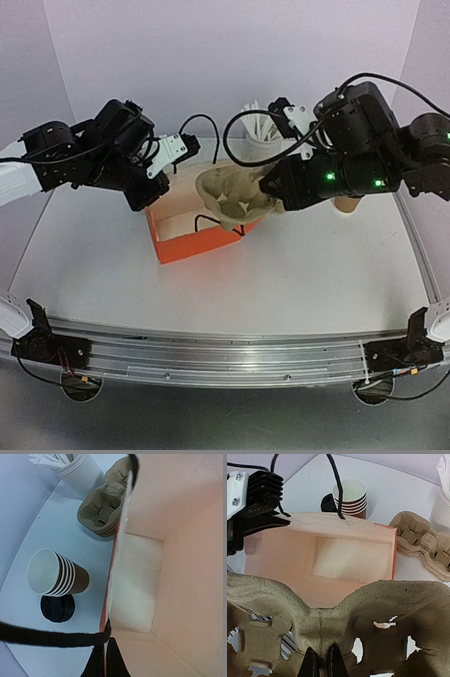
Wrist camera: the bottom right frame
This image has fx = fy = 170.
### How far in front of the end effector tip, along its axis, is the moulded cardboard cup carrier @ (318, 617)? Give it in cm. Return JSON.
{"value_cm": 0.9}

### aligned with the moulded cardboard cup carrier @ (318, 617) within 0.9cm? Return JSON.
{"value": false}

